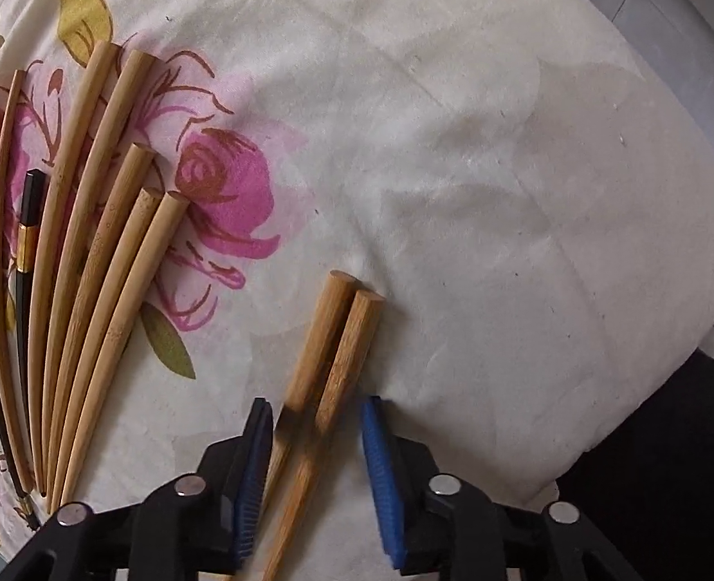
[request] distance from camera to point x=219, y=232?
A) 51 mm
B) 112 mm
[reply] B
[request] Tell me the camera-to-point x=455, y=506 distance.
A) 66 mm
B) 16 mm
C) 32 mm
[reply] A
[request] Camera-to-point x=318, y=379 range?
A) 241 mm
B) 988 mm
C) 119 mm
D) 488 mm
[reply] C
